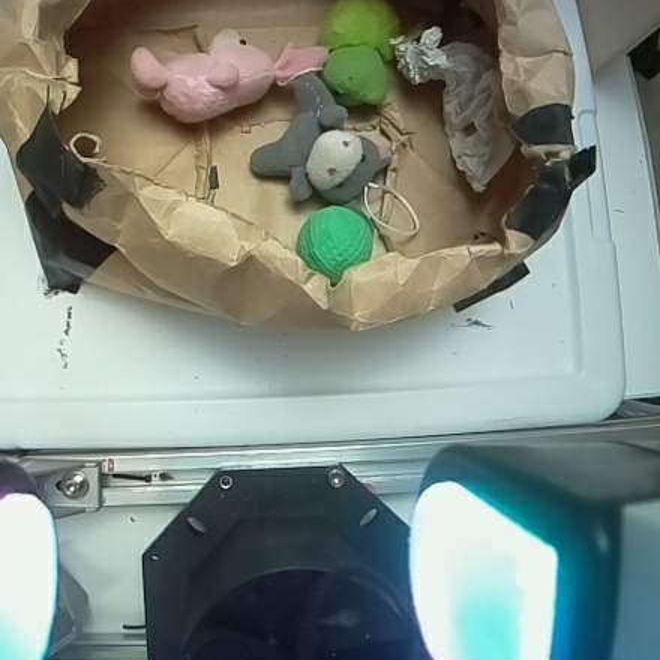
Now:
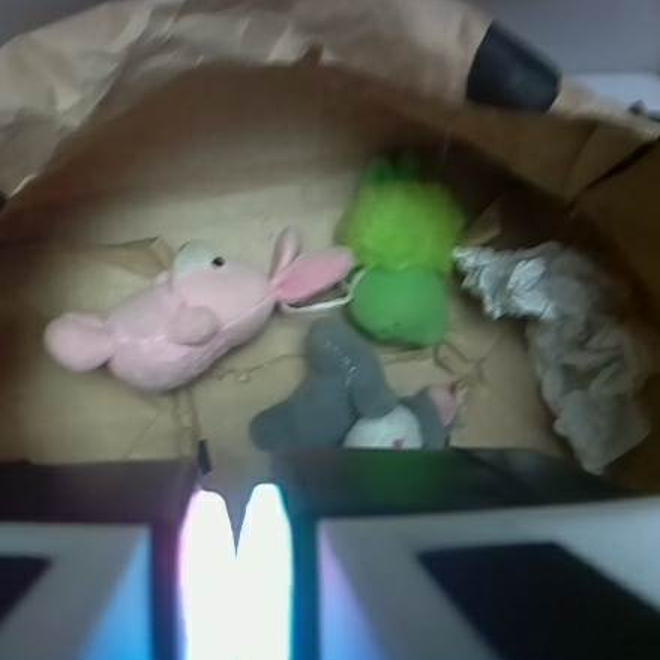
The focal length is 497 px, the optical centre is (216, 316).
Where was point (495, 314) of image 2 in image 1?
[416, 78]
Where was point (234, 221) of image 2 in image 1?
[251, 27]
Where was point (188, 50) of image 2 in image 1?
out of view
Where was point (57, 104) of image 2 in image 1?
out of view
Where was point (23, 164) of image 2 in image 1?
out of view
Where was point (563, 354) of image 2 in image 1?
[461, 112]
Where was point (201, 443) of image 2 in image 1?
[213, 167]
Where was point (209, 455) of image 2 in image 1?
[217, 176]
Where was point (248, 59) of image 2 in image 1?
out of view
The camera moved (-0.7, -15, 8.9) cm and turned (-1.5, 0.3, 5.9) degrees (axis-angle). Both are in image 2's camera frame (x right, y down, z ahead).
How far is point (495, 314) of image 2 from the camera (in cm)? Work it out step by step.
Match in image 1: (416, 78)
Lens distortion: too large to triangulate
Depth ≈ 17.7 cm
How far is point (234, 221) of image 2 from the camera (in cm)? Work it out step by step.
Match in image 1: (251, 27)
Lens distortion: too large to triangulate
Depth ≈ 21.0 cm
